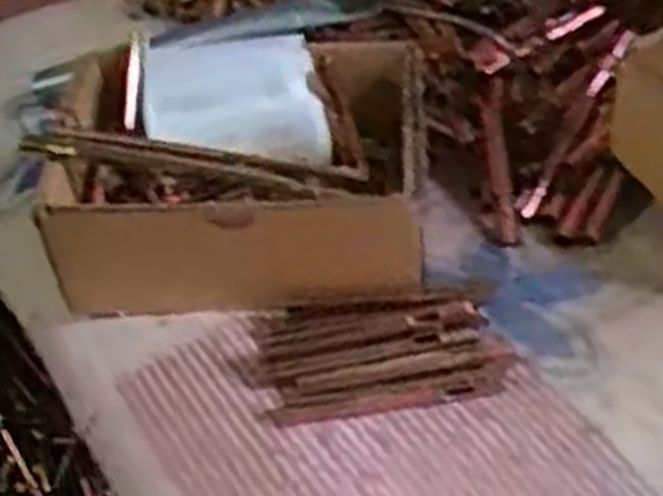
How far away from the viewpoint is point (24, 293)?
671 millimetres

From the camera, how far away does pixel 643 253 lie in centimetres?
59.4

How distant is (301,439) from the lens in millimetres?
507

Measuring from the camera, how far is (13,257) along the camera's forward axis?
26.47 inches

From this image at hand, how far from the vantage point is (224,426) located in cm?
52.1

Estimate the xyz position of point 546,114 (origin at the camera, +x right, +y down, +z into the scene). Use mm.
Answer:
(122, -76, 652)

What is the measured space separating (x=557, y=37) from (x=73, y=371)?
0.337 meters

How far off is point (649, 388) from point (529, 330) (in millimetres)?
64

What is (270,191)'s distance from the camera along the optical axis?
538 millimetres

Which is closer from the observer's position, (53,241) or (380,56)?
(53,241)

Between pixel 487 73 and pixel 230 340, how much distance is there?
22.5cm

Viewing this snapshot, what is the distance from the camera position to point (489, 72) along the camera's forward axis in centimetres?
65.9

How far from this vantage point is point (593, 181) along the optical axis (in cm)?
62.5

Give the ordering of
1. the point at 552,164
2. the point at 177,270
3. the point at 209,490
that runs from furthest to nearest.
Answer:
the point at 552,164 > the point at 177,270 > the point at 209,490

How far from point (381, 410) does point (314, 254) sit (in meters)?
0.085

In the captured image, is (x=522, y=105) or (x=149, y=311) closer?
(x=149, y=311)

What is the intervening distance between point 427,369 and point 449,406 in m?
0.021

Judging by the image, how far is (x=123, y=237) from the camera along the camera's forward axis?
542 mm

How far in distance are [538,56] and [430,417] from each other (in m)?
0.257

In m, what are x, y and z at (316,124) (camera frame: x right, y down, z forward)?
(-0.008, -0.061, 0.572)

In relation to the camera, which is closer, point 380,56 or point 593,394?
point 593,394

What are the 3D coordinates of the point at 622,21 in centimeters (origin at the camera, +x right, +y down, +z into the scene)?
(17.1, -13.3, 67.7)

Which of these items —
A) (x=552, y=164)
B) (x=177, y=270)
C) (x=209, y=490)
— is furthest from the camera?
(x=552, y=164)
